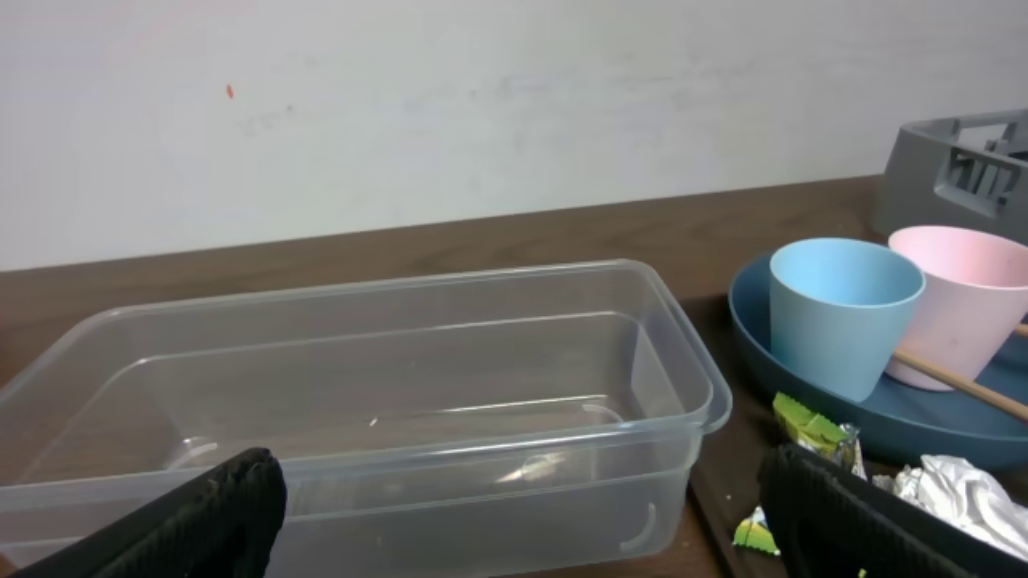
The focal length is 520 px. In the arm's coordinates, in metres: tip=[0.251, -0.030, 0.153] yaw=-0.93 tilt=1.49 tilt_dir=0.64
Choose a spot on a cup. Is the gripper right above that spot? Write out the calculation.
Cup: at (847, 286)
Spot straight below the gripper: below the picture
Gap right in the picture ≈ 0.202 m
Gap up in the picture ≈ 0.215 m
Picture right, in the arm's axes = (cos(yaw), sin(yaw)) = (cos(-0.93), sin(-0.93)) = (0.598, -0.802)
Picture up, in the arm's axes = (-sin(yaw), cos(yaw)) = (0.802, 0.598)
Move = gap right × picture right + gap up × picture up = 0.202 × (0.598, -0.802) + 0.215 × (0.802, 0.598) = (0.293, -0.033) m
New position = tip + move = (0.251, -0.030) + (0.293, -0.033) = (0.544, -0.063) m
Length of the move = √(0.293² + (-0.033)²) = 0.295 m
Lined up (within 0.02 m)? 0.295 ≥ 0.02, so no
